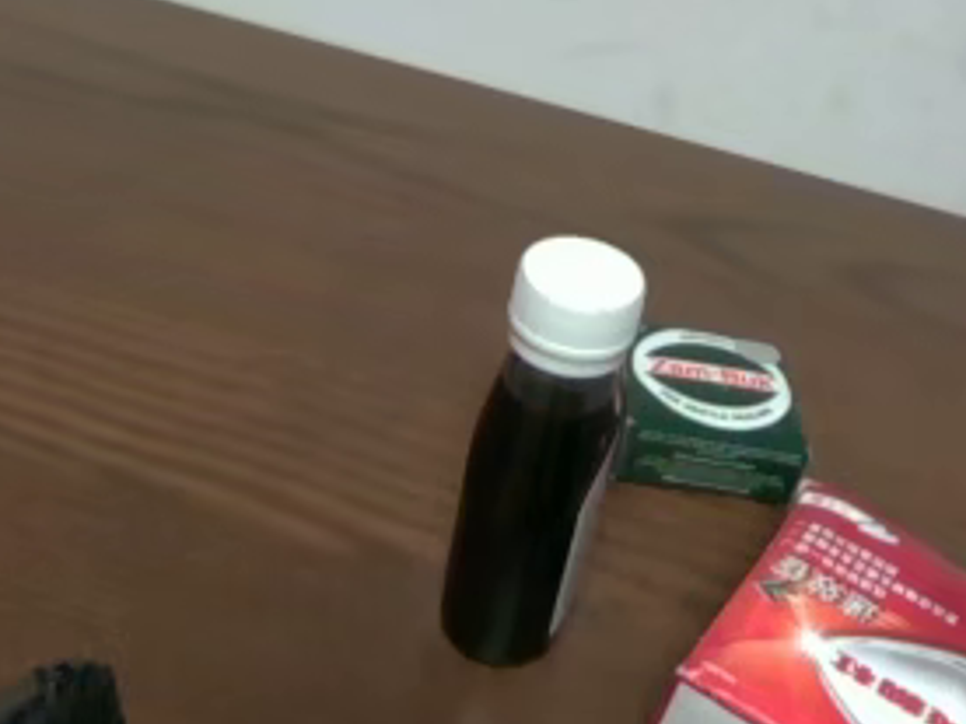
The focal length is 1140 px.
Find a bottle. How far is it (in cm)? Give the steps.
Pixel: (537, 470)
Edges: (473, 435), (609, 469)
Size in the image = √((609 − 473)² + (469 − 435)²) = 140 px
Real size ≈ 3.4 cm
Distance from the camera = focal length × real size / size in the image = 1140 × 3.4 / 140 = 27.7 cm
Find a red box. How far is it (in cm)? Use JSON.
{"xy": [831, 690], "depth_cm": 27.3}
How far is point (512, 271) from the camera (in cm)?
47.2
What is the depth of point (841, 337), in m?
0.487
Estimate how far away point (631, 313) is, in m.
0.256
